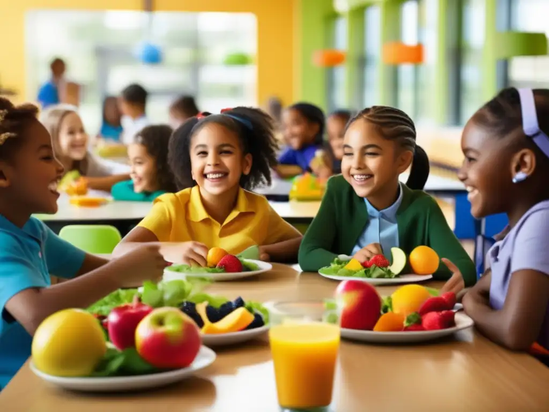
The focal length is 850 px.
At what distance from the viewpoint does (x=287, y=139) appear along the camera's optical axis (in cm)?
548

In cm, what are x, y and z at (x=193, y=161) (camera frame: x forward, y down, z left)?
(224, -12, 21)

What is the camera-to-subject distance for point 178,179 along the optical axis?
2.50 meters

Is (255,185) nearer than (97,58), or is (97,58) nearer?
(255,185)

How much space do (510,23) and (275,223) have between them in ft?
15.8

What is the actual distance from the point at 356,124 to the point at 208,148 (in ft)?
1.37

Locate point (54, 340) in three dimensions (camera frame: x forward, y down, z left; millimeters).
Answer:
(1025, 162, 264)

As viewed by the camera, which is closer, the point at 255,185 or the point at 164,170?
the point at 255,185

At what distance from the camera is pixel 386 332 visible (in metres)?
1.27

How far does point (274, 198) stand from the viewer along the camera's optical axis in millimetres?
3643

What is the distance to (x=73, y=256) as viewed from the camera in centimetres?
183

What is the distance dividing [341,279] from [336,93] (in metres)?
11.5

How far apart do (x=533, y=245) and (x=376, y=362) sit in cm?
34

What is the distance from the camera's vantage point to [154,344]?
1.04 meters

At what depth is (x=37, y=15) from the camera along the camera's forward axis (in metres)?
12.7

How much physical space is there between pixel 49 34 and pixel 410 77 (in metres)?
6.25

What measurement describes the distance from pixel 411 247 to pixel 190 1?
11141mm

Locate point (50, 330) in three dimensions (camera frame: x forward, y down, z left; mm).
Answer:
(1031, 151, 271)

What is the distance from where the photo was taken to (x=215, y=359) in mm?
1185

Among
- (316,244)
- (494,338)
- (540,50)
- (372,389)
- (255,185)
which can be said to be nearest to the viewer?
(372,389)

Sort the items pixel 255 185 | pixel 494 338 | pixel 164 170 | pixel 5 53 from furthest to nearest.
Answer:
1. pixel 5 53
2. pixel 164 170
3. pixel 255 185
4. pixel 494 338

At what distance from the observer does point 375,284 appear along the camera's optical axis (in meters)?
1.78

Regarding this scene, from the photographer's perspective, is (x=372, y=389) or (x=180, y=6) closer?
(x=372, y=389)
